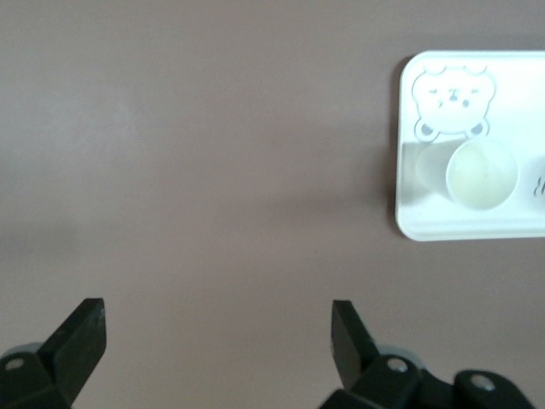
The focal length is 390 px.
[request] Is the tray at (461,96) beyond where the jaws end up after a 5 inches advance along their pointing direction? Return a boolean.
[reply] True
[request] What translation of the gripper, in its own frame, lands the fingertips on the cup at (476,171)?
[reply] Right: 10.5 inches, up: 1.7 inches, forward: 10.2 inches.
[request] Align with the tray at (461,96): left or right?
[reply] Right.
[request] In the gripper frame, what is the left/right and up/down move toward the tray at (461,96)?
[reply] Right: 10.5 inches, up: 5.1 inches.
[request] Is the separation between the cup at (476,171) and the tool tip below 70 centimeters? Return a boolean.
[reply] True
